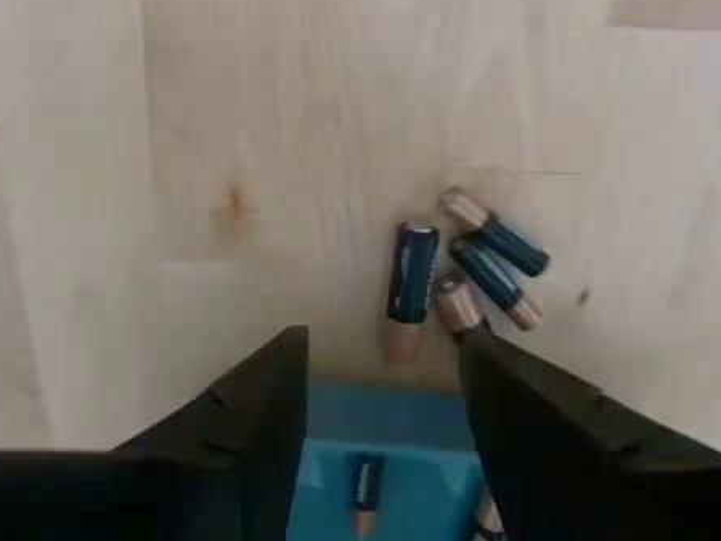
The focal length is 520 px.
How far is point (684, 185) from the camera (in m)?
0.18
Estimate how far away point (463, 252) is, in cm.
17.8
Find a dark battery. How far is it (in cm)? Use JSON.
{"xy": [477, 260], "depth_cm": 17.7}
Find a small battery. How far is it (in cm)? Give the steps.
Position in the image: (418, 241)
Edges: (389, 289), (429, 295)
Span in pixels = √((429 − 389)² + (295 − 289)²) = 40 px
Actual span ≈ 1.4 cm
Depth = focal length × actual span / span in pixels = 520 × 1.4 / 40 = 18.2 cm
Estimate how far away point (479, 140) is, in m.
0.17
